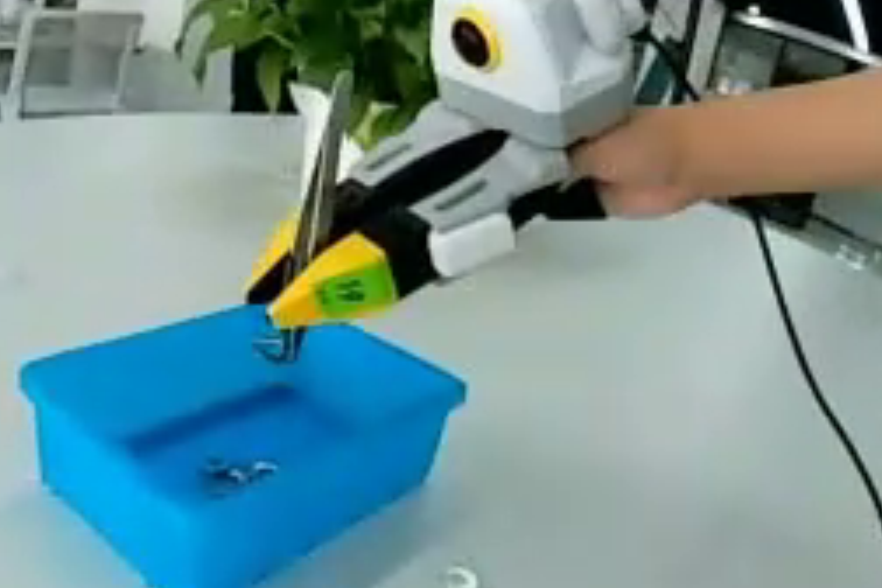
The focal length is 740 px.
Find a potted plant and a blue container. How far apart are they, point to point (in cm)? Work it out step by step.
Potted plant: pixel (351, 12), depth ≈ 62.3 cm
Blue container: pixel (148, 421), depth ≈ 34.2 cm
Difference across the image ≈ 37.5 cm
Depth difference = 62.3 - 34.2 = 28.1 cm
Straight-line distance = √(difference across the image² + depth difference²) = √(37.5² + 28.1²) = 46.9 cm
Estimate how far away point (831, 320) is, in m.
0.894
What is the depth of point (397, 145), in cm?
32.0
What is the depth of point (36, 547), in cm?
26.1
